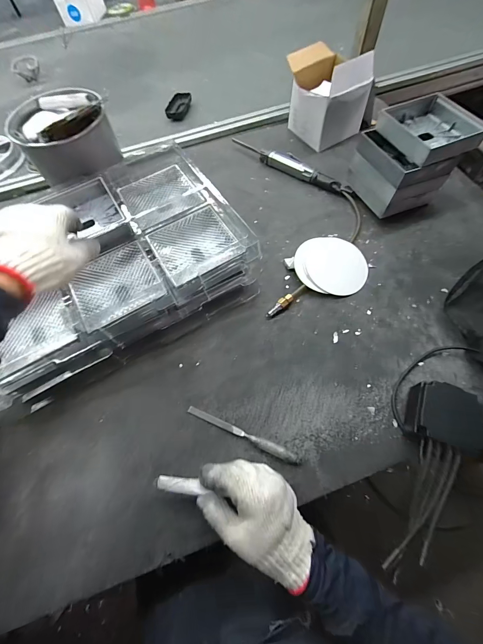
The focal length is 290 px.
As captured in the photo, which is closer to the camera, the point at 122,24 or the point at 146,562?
the point at 146,562

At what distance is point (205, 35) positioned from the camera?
1070mm

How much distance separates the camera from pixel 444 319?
50.4 cm

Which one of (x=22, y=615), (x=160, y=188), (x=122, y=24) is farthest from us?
(x=122, y=24)

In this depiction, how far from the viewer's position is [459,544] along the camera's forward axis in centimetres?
100.7

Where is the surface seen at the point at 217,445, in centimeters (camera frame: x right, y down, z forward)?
(-3.6, 18.4, 43.6)

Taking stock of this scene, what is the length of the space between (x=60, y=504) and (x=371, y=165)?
2.573 feet

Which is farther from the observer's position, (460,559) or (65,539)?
(460,559)

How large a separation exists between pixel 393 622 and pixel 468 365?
1.190ft

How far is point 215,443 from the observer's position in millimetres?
437

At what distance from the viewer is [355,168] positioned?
0.616 m

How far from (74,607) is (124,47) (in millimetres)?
1977

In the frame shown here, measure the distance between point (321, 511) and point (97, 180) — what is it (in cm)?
135.9

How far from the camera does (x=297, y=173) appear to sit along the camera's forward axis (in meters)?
0.684

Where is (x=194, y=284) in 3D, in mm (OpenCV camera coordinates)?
(-78, -62, 479)

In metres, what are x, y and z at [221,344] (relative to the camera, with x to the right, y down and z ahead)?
(-0.035, 0.039, 0.507)

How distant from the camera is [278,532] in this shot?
1.054 feet

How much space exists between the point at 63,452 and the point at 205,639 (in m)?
0.311

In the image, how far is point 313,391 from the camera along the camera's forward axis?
0.464 metres

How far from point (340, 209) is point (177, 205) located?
352 millimetres

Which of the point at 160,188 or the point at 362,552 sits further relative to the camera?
the point at 362,552

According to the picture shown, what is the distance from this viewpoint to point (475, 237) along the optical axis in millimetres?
616

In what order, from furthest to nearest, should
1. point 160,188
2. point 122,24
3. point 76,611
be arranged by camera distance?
point 122,24 → point 76,611 → point 160,188
